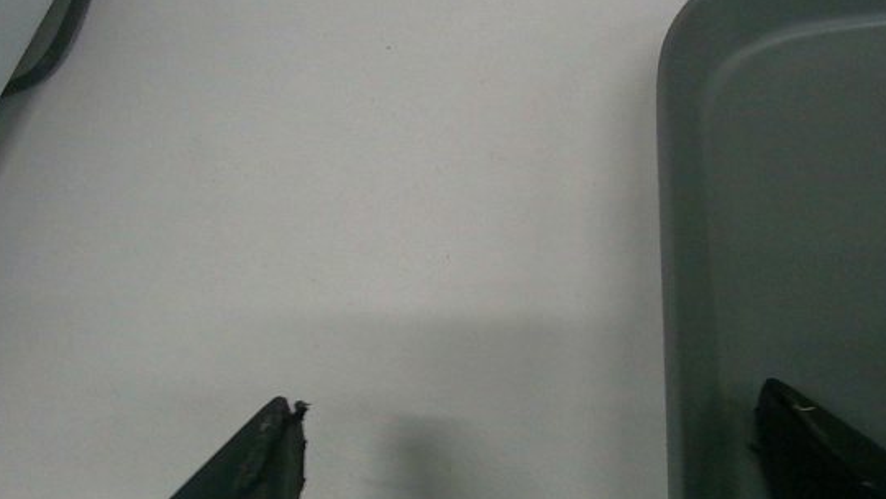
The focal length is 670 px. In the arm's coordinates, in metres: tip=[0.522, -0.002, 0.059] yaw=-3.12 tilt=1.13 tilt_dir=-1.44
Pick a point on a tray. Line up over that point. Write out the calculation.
Tray: pixel (845, 187)
Going straight down, the gripper lands at: (536, 445)
Error right in the picture: about 0.061 m
Error up in the picture: about 0.040 m
Picture right, in the arm's axes = (cos(yaw), sin(yaw)) = (cos(-3.12), sin(-3.12)) = (-1.000, -0.022)
Picture up, in the arm's axes = (-sin(yaw), cos(yaw)) = (0.022, -1.000)
Move = error right * picture right + error up * picture up = 0.061 * (-1.000, -0.022) + 0.040 * (0.022, -1.000) = (-0.060, -0.041) m
Goal = tip + move = (0.522, -0.002) + (-0.060, -0.041) = (0.462, -0.043) m
Length of the move = sqrt((-0.060)^2 + (-0.041)^2) = 0.073 m
Lined up before the move (within 0.02 m)? 0.073 >= 0.02, so no
